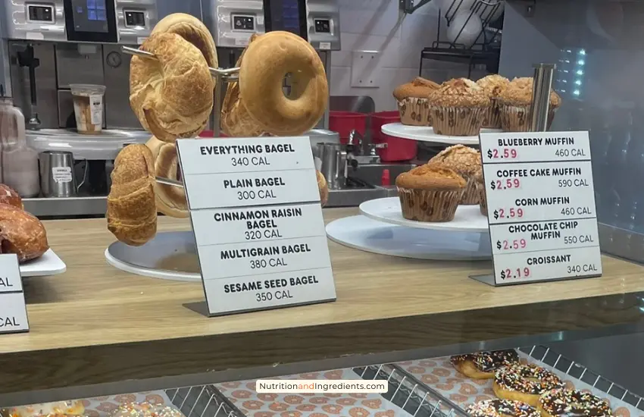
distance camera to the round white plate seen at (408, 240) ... 3.9 feet
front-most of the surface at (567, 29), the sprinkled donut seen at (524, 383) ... the sprinkled donut seen at (524, 383)
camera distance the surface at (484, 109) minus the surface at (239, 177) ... 1.3 feet
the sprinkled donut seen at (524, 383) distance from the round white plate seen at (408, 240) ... 1.4 feet
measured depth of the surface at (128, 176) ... 3.3 feet
